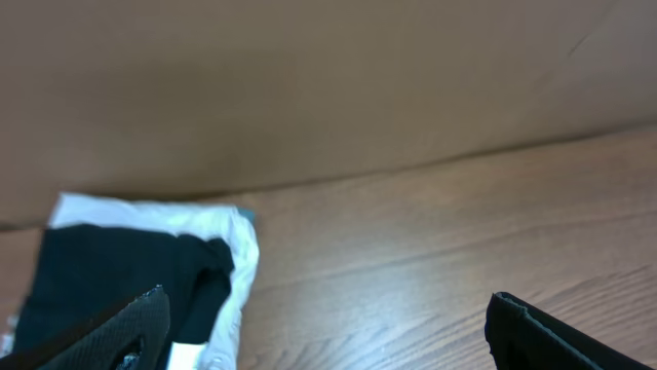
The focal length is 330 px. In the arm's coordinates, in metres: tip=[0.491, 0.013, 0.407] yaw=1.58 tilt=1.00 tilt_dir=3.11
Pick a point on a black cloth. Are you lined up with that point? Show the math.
Black cloth: pixel (104, 263)
Going straight down, the gripper lands at: (307, 368)
Gap right in the picture ≈ -0.221 m
Gap up in the picture ≈ 0.089 m
Picture right, in the arm's axes = (cos(yaw), sin(yaw)) = (cos(1.58), sin(1.58)) = (-0.009, 1.000)
Picture up, in the arm's axes = (-sin(yaw), cos(yaw)) = (-1.000, -0.009)
Move = gap right * picture right + gap up * picture up = -0.221 * (-0.009, 1.000) + 0.089 * (-1.000, -0.009) = (-0.087, -0.222) m
New position = tip + move = (0.491, 0.013) + (-0.087, -0.222) = (0.404, -0.209) m
Length of the move = sqrt((-0.087)^2 + (-0.222)^2) = 0.238 m
Lined up (within 0.02 m)? 0.238 >= 0.02, so no
